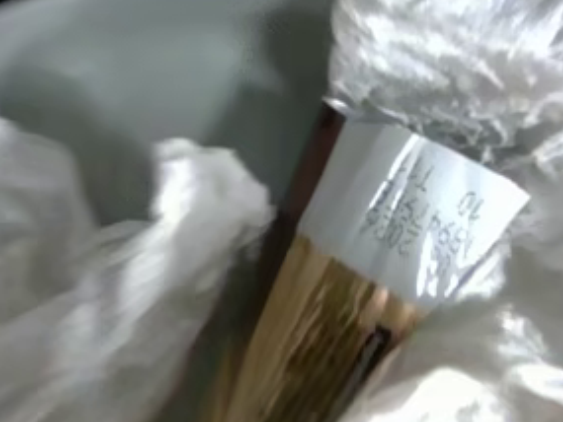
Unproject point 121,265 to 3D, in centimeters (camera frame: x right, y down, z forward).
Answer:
(-3.0, 1.0, 12.2)

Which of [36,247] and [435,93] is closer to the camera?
[435,93]

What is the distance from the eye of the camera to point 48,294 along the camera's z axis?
13.0 centimetres

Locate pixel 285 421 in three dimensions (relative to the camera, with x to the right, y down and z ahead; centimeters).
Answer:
(0.1, 3.8, 11.6)

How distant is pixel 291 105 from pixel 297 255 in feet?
0.093

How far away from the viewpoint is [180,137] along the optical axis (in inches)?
4.81

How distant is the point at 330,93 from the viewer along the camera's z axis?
0.109m

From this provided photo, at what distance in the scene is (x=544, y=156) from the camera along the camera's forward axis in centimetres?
11.0

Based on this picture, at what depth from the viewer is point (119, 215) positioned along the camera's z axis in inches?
5.07

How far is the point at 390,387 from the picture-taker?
0.117 metres

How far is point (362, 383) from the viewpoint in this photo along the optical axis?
0.379 feet

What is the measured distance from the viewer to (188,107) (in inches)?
4.71

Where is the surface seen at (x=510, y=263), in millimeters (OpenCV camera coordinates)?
(43, 10, 121)

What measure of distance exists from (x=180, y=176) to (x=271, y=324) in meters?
0.032

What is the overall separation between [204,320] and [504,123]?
67 millimetres

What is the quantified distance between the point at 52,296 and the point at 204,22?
2.47 inches

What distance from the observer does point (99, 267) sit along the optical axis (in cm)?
12.4

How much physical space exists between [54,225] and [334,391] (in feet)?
0.208
